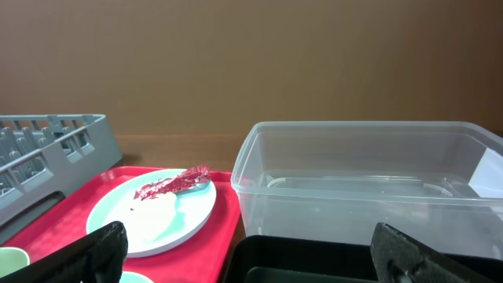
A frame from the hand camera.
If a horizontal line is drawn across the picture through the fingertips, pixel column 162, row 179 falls above it.
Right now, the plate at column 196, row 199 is 32.1 centimetres from the gripper tips.
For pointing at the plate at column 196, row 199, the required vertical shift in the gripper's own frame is down.
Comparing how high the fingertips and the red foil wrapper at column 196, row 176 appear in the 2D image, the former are lower.
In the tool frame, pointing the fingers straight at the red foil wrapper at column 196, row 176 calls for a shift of 8.7 centimetres to the left and 15.3 centimetres down.
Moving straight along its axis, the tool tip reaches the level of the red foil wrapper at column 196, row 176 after 28.1 centimetres.
